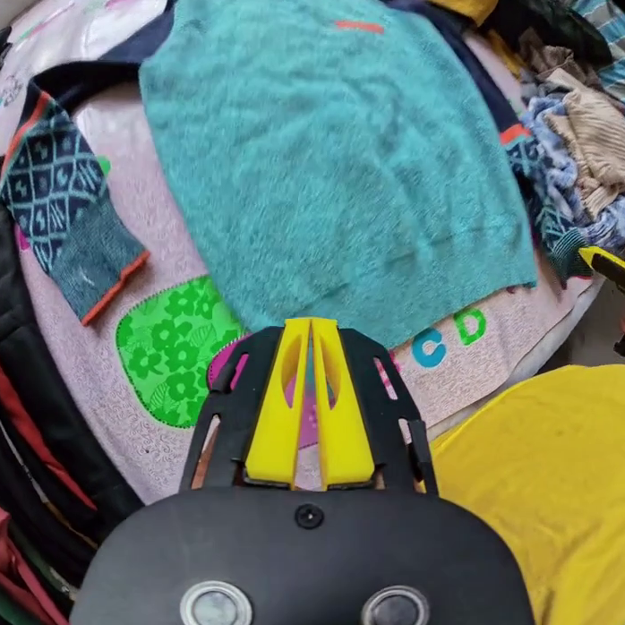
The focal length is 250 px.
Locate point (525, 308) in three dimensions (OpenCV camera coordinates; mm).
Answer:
(347, -11, 327)

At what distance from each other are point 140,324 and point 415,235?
12.99 inches

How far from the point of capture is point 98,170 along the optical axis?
20.2cm

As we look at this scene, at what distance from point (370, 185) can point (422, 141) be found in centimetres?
12.7

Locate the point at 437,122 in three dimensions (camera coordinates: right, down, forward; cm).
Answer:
(18.9, -28.6, 29.0)

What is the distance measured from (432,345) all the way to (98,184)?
446 millimetres

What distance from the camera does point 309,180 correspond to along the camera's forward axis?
0.251 m

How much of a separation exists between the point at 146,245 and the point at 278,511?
283mm

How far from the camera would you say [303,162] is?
25.0cm

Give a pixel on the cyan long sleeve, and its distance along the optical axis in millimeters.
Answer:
(334, 158), 257 millimeters

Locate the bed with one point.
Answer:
(137, 416)

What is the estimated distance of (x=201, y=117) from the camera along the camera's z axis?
225 millimetres

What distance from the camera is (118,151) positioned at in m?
0.216

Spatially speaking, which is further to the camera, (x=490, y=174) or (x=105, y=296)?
(x=490, y=174)

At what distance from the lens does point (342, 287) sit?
0.267 meters

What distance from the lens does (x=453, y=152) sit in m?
0.296

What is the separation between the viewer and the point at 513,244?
0.322 metres

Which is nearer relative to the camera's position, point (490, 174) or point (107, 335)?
point (107, 335)
